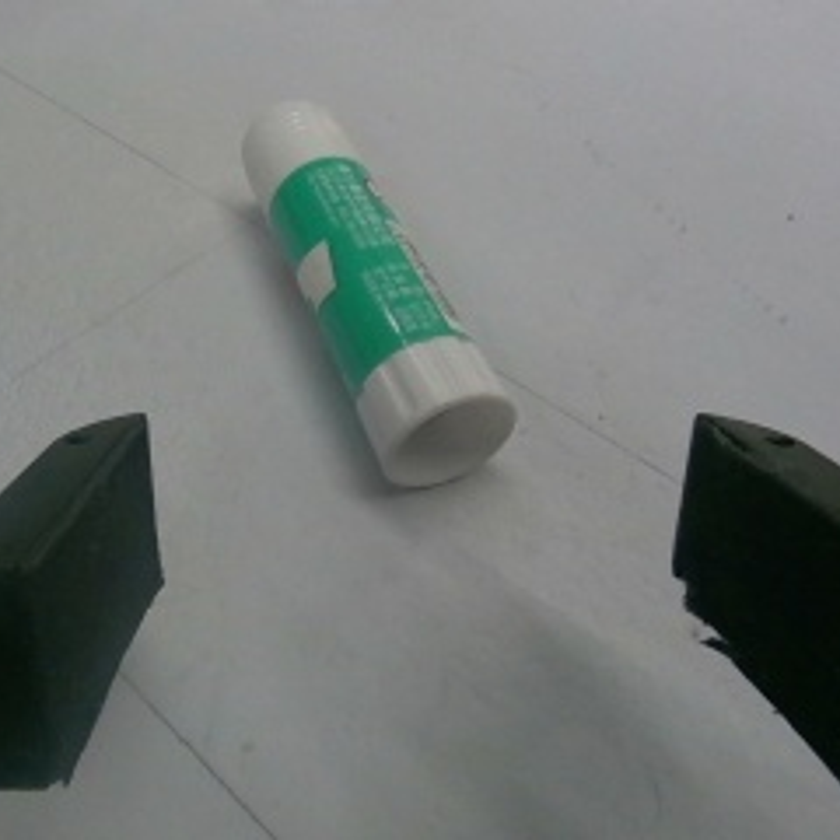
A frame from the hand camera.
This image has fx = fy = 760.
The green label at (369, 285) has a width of 2.3 cm.
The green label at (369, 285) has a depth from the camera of 14.2 cm.
